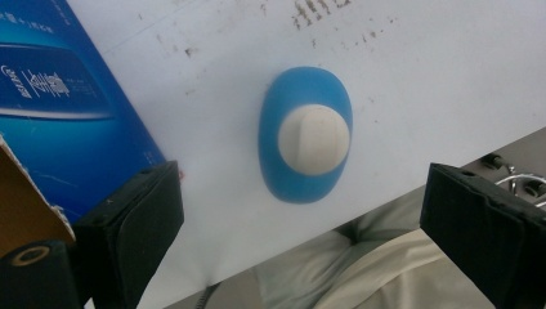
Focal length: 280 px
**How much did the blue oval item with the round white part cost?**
Can't tell from the photo.

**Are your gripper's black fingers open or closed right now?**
They are open, with a wide gap between them.

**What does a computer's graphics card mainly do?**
It processes and renders images so they can be shown on a screen.

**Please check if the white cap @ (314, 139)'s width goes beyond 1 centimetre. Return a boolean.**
true

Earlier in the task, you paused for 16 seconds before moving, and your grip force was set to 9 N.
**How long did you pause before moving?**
16 seconds

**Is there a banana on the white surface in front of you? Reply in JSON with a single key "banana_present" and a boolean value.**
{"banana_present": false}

